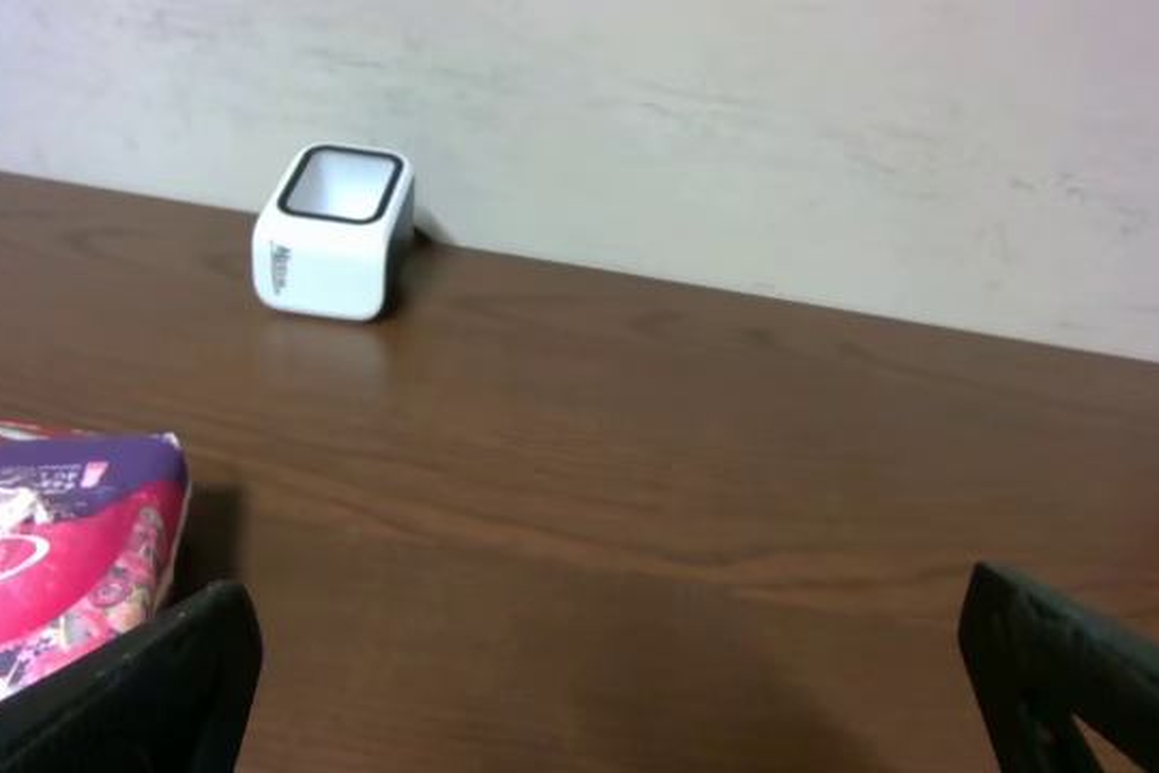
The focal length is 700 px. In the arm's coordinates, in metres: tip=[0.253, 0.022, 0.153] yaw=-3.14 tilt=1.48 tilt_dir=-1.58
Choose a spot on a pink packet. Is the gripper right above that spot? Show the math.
Pink packet: pixel (24, 561)
Spot straight below the gripper: below the picture
Offset right in the picture ~ -0.163 m
Offset up in the picture ~ 0.088 m
Picture right, in the arm's axes = (cos(yaw), sin(yaw)) = (cos(-3.14), sin(-3.14)) = (-1.000, -0.002)
Picture up, in the arm's axes = (-sin(yaw), cos(yaw)) = (0.002, -1.000)
Move = offset right * picture right + offset up * picture up = -0.163 * (-1.000, -0.002) + 0.088 * (0.002, -1.000) = (0.163, -0.088) m
New position = tip + move = (0.253, 0.022) + (0.163, -0.088) = (0.416, -0.066) m
Length of the move = sqrt(0.163**2 + (-0.088)**2) = 0.185 m
Lined up (within 0.02 m)? 0.185 >= 0.02, so no
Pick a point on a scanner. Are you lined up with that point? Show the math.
Scanner: pixel (335, 230)
Spot straight below the gripper: below the picture
Offset right in the picture ~ -0.164 m
Offset up in the picture ~ 0.376 m
Picture right, in the arm's axes = (cos(yaw), sin(yaw)) = (cos(-3.14), sin(-3.14)) = (-1.000, -0.002)
Picture up, in the arm's axes = (-sin(yaw), cos(yaw)) = (0.002, -1.000)
Move = offset right * picture right + offset up * picture up = -0.164 * (-1.000, -0.002) + 0.376 * (0.002, -1.000) = (0.165, -0.376) m
New position = tip + move = (0.253, 0.022) + (0.165, -0.376) = (0.418, -0.354) m
Length of the move = sqrt(0.165**2 + (-0.376)**2) = 0.411 m
Lined up (within 0.02 m)? 0.411 >= 0.02, so no
